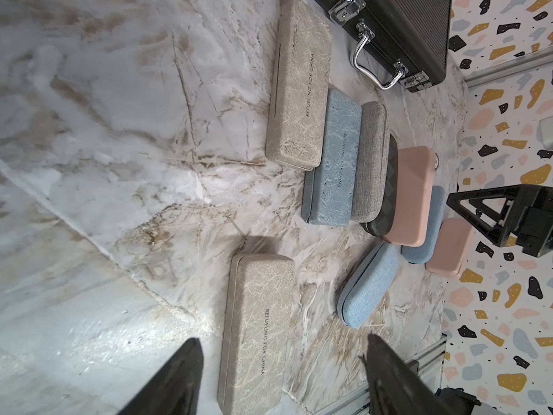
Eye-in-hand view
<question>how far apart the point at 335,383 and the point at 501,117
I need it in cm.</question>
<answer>79.9</answer>
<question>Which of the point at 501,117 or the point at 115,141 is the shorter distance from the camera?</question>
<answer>point at 115,141</answer>
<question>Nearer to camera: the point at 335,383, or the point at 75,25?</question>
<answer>point at 75,25</answer>
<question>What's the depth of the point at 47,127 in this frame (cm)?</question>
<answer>17.1</answer>
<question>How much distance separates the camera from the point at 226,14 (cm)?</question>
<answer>24.3</answer>
